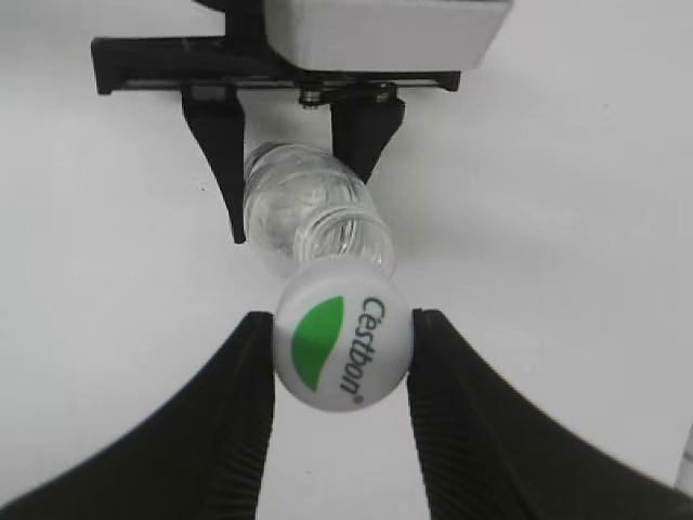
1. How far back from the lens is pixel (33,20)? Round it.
Close to 28cm.
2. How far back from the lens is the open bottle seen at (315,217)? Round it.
Close to 20cm.
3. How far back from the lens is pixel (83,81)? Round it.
Close to 29cm.
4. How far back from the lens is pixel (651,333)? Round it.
Close to 41cm.
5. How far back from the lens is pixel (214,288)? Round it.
Close to 32cm.
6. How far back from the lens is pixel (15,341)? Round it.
Close to 30cm.
